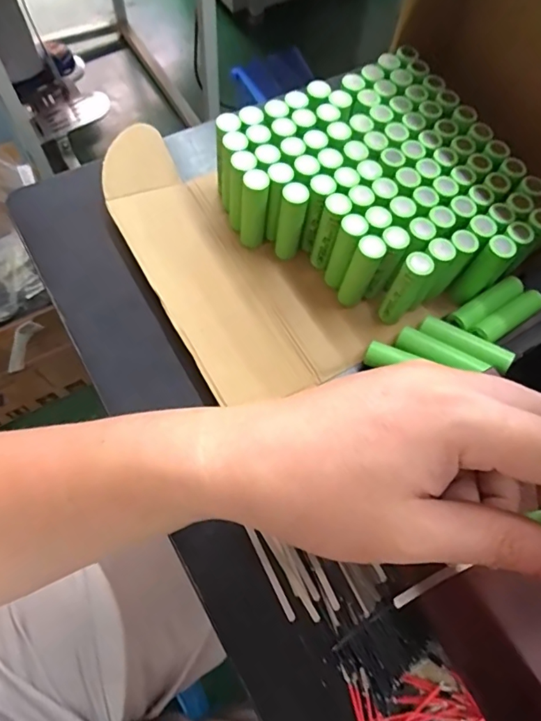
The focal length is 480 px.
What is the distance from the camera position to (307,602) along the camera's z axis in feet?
0.916

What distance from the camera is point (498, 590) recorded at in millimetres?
214

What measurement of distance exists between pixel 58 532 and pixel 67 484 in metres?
0.027

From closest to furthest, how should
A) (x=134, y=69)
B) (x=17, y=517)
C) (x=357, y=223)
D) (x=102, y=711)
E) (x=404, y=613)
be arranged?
(x=17, y=517) → (x=404, y=613) → (x=357, y=223) → (x=102, y=711) → (x=134, y=69)

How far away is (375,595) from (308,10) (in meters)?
1.829

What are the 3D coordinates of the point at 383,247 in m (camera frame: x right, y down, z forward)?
(0.072, -0.073, 0.307)

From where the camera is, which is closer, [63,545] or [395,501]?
[395,501]

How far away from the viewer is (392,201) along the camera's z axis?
12.80 inches

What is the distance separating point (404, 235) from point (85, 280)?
0.223 m

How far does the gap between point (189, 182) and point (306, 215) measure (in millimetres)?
118

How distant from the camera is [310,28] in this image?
5.316 ft

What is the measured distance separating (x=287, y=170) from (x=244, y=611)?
0.283 metres

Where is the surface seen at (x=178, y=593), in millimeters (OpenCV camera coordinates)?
(-69, 174, 357)

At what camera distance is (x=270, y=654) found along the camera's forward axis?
0.890 feet

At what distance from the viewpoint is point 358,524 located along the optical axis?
0.556 feet

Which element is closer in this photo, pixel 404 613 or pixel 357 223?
pixel 404 613

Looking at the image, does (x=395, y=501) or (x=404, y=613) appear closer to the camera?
(x=395, y=501)

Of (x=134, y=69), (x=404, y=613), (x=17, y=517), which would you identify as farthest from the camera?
(x=134, y=69)

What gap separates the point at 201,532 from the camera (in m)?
0.286

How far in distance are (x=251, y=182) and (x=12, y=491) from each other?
233 mm

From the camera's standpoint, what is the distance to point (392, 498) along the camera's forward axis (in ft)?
0.545

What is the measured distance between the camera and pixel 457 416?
0.538 feet

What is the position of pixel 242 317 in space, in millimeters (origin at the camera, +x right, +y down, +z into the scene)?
(-21, -31, 351)
